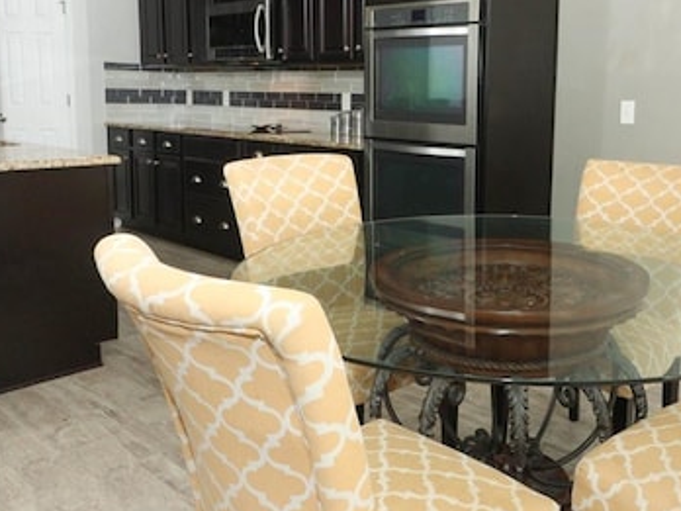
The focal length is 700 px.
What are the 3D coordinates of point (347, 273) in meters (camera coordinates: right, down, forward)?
(0.02, 0.04, 1.83)

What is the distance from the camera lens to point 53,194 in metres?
2.98

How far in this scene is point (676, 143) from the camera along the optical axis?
2965mm

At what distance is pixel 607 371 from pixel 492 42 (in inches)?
83.9

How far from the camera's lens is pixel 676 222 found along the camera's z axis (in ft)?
7.25

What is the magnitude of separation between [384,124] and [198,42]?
246 cm

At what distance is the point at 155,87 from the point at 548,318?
553 cm

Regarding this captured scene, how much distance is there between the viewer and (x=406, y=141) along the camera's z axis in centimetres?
339

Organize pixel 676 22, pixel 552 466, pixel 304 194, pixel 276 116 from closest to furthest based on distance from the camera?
pixel 552 466, pixel 304 194, pixel 676 22, pixel 276 116

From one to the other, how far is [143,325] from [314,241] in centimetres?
126

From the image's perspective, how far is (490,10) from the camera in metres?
2.94

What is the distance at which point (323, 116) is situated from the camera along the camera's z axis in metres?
4.91

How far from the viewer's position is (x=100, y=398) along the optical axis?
2901 millimetres

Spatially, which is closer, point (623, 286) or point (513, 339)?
point (513, 339)

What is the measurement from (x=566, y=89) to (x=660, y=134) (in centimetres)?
52

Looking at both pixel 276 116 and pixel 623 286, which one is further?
pixel 276 116

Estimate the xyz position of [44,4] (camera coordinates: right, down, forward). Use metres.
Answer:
(-2.32, -2.00, 5.85)

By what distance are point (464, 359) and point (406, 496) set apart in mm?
247

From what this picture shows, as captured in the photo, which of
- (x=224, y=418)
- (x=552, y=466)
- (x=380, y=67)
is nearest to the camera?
(x=224, y=418)

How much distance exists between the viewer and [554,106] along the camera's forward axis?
3.35m

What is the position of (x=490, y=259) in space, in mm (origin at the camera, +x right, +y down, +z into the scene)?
(389, 10, 1797)

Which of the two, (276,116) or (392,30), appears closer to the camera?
(392,30)

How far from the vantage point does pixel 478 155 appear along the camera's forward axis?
308 cm
